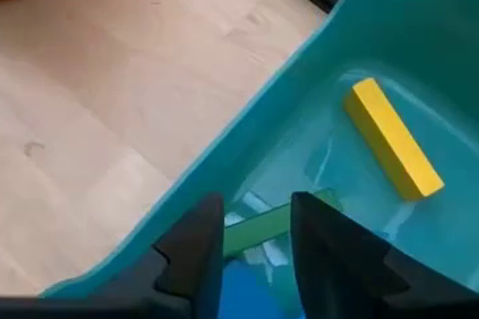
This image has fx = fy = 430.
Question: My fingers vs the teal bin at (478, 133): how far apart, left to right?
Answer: right by 154 mm

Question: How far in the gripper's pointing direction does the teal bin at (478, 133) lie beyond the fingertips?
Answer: roughly 156 mm

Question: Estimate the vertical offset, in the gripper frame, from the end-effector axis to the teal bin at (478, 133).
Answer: down by 38 mm

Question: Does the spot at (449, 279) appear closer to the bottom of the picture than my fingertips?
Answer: yes

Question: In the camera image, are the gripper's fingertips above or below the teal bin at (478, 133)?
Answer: below

